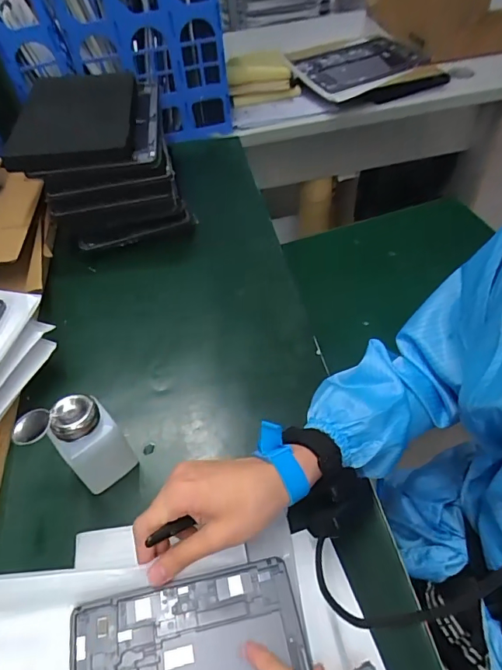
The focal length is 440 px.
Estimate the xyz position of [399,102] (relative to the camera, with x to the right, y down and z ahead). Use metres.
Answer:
(0.296, -0.462, 0.884)

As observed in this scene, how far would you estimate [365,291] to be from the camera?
3.021ft

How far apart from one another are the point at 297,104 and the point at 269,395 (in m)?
0.68

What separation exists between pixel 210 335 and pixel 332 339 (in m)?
0.37

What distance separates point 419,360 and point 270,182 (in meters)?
0.75

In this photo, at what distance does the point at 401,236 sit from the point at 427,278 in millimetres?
131

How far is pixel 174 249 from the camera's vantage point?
2.113 ft

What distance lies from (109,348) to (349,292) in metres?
0.53

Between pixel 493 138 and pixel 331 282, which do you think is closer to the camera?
pixel 331 282

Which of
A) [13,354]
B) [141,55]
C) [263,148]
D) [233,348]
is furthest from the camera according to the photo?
[263,148]

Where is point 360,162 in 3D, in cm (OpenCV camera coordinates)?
(26.6, -42.1, 108.1)

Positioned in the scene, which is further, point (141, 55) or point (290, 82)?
point (290, 82)

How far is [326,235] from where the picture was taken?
1.00 metres

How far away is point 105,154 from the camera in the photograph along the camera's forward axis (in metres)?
0.56

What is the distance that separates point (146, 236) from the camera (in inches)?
25.39

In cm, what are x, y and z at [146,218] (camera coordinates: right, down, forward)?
(-14.8, -16.5, 62.9)

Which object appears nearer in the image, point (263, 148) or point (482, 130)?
point (263, 148)

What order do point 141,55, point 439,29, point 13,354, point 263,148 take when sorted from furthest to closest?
point 439,29 > point 263,148 > point 141,55 > point 13,354

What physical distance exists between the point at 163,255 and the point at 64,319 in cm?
16.2

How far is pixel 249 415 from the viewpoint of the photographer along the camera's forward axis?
0.48 meters

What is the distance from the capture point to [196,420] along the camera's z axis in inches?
19.00

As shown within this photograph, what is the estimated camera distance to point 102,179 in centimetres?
57.7

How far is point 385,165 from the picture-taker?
3.643 ft
